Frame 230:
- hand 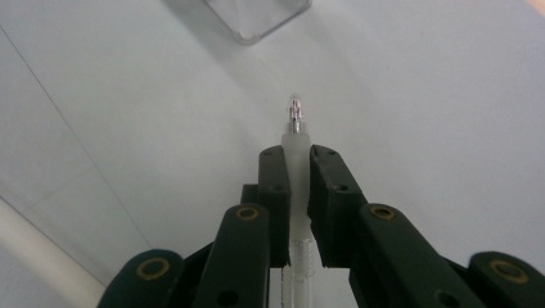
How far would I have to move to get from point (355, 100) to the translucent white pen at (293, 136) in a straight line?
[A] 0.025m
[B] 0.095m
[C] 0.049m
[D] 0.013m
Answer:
[B] 0.095m
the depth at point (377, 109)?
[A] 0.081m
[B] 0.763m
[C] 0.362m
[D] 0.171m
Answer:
[D] 0.171m
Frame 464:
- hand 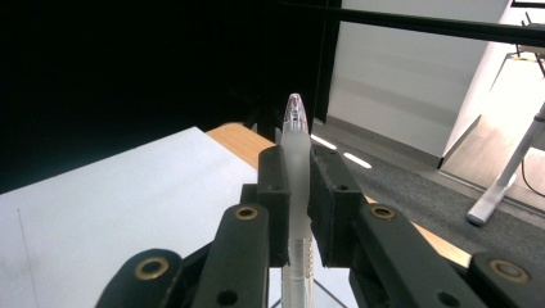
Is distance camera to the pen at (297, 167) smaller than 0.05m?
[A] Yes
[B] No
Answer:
[B] No
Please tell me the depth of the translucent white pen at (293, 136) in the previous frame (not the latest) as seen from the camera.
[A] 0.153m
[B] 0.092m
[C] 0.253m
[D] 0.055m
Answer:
[B] 0.092m
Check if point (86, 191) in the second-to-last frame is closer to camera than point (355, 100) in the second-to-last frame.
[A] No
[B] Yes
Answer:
[B] Yes
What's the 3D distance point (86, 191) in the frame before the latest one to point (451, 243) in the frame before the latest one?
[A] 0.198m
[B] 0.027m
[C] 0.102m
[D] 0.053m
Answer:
[A] 0.198m
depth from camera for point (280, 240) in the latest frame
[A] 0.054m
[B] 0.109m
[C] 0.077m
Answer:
[C] 0.077m
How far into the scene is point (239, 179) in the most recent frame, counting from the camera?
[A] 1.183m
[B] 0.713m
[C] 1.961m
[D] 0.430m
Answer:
[D] 0.430m
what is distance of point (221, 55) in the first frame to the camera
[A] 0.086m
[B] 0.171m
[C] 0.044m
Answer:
[B] 0.171m
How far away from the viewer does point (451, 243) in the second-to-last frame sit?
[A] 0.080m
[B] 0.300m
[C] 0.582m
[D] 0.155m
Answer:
[D] 0.155m
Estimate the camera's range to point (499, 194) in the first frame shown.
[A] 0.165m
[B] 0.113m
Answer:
[A] 0.165m
